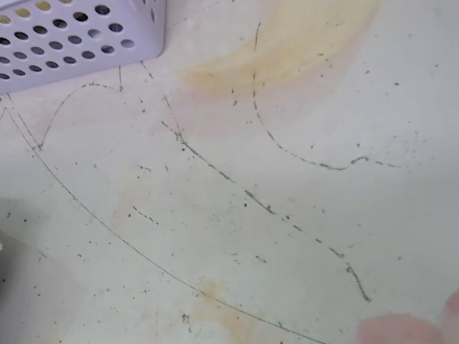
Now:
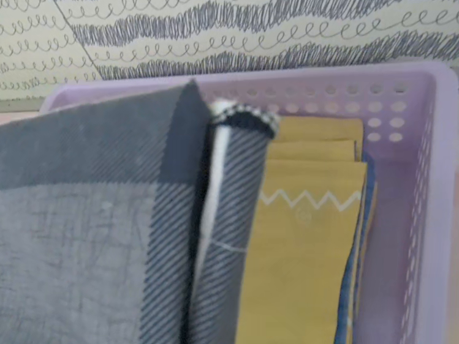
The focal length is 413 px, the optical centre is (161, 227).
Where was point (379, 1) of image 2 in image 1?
out of view
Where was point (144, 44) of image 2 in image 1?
out of view
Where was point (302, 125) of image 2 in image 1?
out of view
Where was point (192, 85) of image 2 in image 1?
out of view
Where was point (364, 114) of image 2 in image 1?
out of view
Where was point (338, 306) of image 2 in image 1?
out of view
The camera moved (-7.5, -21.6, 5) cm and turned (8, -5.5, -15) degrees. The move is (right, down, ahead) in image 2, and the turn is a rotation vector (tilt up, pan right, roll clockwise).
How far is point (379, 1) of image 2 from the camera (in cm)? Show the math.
In image 1: out of view, so can't triangulate
Depth ~ 33.7 cm
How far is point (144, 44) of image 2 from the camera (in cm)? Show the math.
In image 1: out of view, so can't triangulate
Depth ~ 44.9 cm
